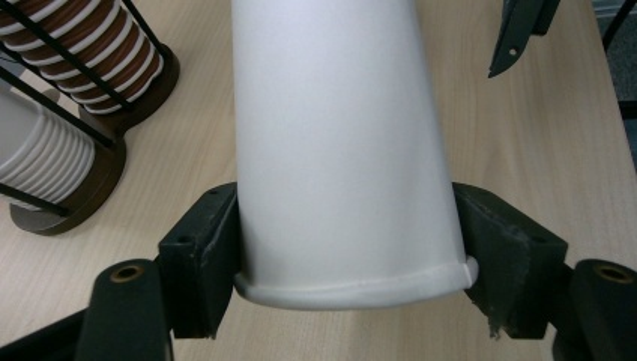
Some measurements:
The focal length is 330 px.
Please tell me the depth of the cup at <338, 151> as seen from the camera. In inches, please. A rough figure will do. Write numbers in words.
Answer:
Three inches
Of the two, point <534, 91> and point <253, 29>, which is closest to the camera?
Answer:
Point <253, 29>
Now find how far point <350, 321> is from point <253, 29>. In inches, please. A rough figure will do. Write numbers in words.
Answer:
Six inches
